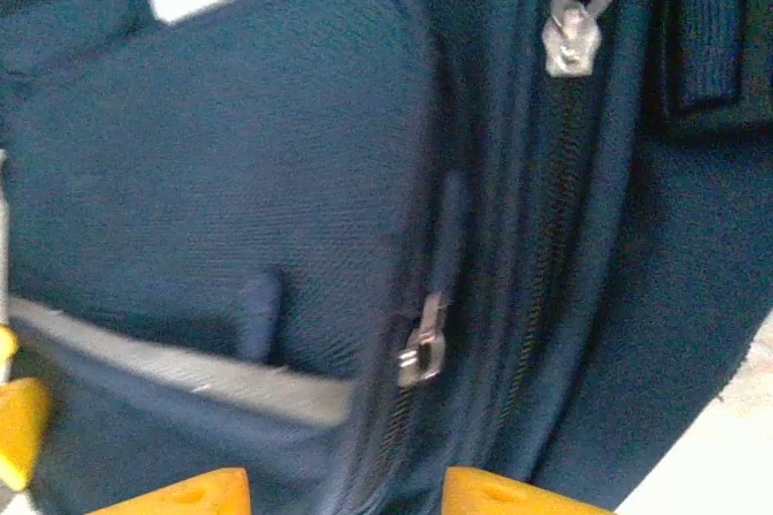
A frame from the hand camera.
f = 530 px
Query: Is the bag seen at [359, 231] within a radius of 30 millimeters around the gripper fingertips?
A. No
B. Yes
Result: A
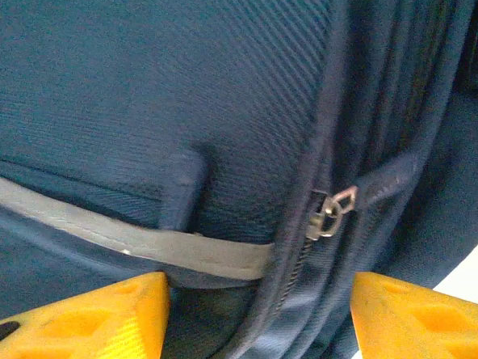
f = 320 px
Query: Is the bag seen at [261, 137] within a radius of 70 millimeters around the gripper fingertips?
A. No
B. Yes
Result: B
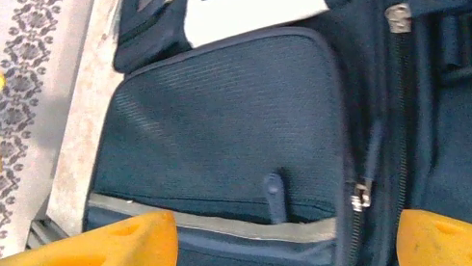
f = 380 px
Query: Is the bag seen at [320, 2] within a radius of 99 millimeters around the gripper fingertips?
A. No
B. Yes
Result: A
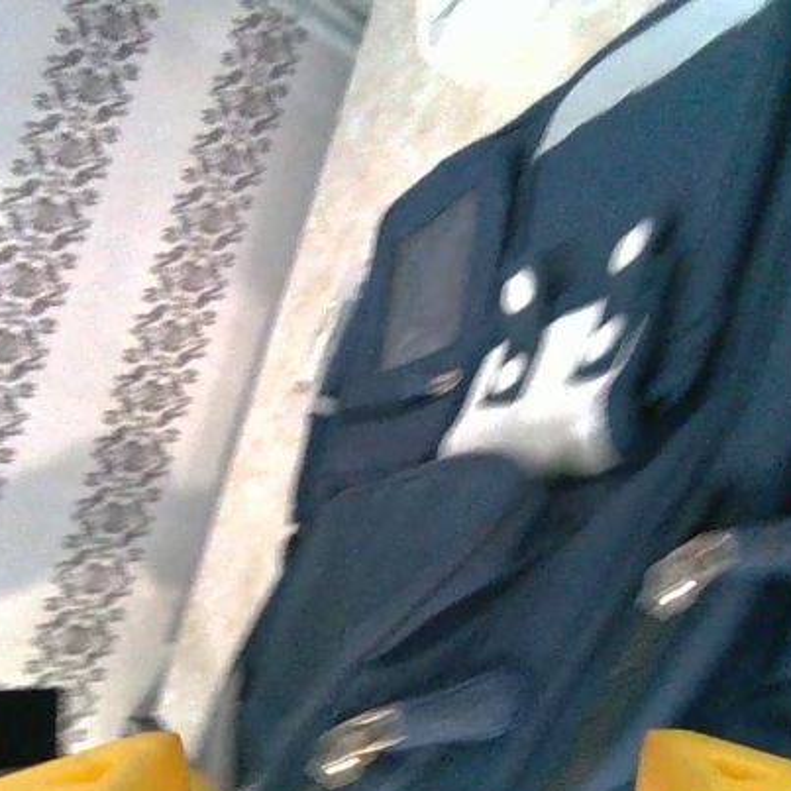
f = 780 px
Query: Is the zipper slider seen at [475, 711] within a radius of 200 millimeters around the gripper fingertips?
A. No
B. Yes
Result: B
